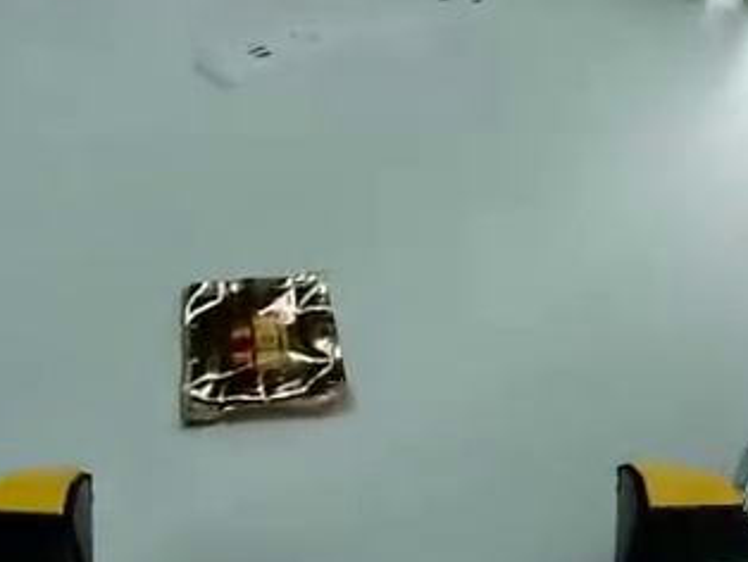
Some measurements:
1. What's the depth to the gold foil packet? Give it in centimetres. No need to be exact. Format: JSON
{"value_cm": 20}
2. How wide do my fingers need to spread to hold the gold foil packet? Give it in centimetres. No need to be exact. Format: JSON
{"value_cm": 6}
